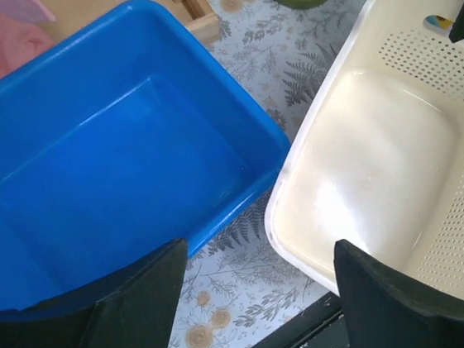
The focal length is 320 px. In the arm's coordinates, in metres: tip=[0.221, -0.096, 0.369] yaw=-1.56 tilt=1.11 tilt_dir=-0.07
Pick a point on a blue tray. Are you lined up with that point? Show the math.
Blue tray: at (136, 148)
Spot straight below the gripper: (224, 266)
Offset right in the image ≈ -0.142 m
Offset up in the image ≈ 0.181 m
Image right, in the arm's axes = (cos(yaw), sin(yaw)) = (cos(-1.56), sin(-1.56)) = (0.011, -1.000)
Image up, in the arm's axes = (-sin(yaw), cos(yaw)) = (1.000, 0.011)
Move = offset right × image right + offset up × image up = -0.142 × (0.011, -1.000) + 0.181 × (1.000, 0.011) = (0.179, 0.144) m
Target = tip + move = (0.221, -0.096) + (0.179, 0.144) = (0.400, 0.048) m
Length of the move = √(0.179² + 0.144²) = 0.230 m
Lined up (within 0.02 m)? 0.230 ≥ 0.02, so no
